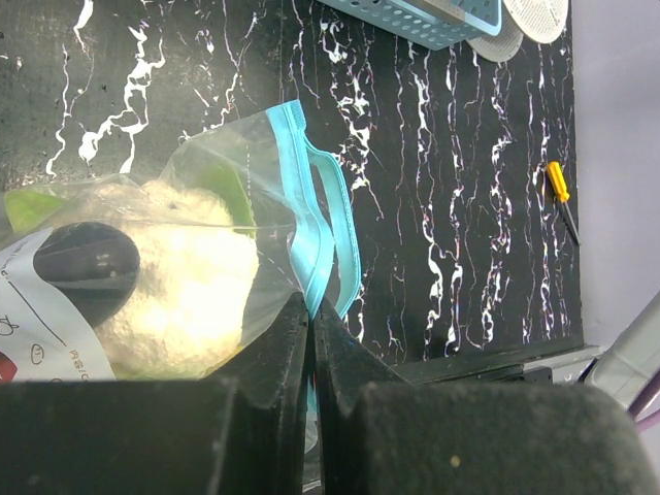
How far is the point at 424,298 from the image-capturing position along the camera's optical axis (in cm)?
51.1

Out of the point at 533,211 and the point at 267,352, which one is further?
the point at 533,211

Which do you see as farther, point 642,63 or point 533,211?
point 642,63

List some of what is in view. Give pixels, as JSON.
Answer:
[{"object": "filled zip-top bag", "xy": [228, 175]}]

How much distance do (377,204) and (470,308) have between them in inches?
7.81

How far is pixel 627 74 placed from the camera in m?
0.764

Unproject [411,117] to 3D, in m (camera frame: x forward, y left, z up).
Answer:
(0.513, -0.094, 0.149)

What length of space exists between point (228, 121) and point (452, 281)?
325 mm

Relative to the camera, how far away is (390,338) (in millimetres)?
475

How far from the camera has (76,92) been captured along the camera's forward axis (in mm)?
300

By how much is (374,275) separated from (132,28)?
306 millimetres

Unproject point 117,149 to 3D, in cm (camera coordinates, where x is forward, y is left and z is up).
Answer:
(31.5, 15.3, 7.1)

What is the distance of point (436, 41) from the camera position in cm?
51.6

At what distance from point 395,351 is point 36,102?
38.5 centimetres

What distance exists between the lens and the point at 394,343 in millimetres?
479

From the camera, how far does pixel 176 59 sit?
34.5cm

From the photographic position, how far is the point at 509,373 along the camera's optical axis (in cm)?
61.3

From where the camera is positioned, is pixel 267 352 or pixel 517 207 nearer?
pixel 267 352
